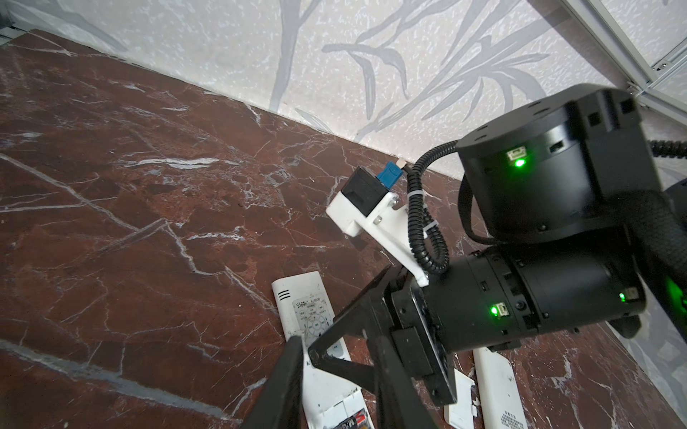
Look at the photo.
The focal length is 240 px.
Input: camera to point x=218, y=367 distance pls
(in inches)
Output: About 7.8 in
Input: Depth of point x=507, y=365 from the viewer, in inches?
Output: About 12.6 in
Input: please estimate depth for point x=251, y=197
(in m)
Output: About 0.322 m
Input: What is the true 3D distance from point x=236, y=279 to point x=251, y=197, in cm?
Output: About 11.2 cm
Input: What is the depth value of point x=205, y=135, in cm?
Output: About 35.4 cm
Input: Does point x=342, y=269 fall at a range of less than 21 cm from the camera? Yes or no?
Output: No
